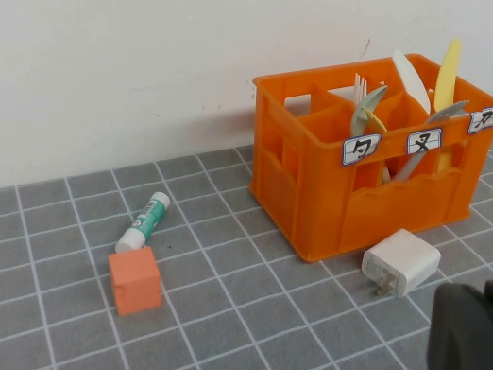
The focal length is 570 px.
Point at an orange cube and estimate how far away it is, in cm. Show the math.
Position in the image: (135, 272)
Edges: (128, 251), (142, 309)
Size in pixels = sqrt((142 - 128)^2 + (309 - 251)^2) = 60 px
True size: about 5.0 cm
Distance from the camera = focal length * true size / size in pixels = 570 * 5.0 / 60 = 47.5 cm
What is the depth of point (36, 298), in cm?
48.8
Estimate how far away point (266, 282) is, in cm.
51.0
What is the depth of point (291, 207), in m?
0.532
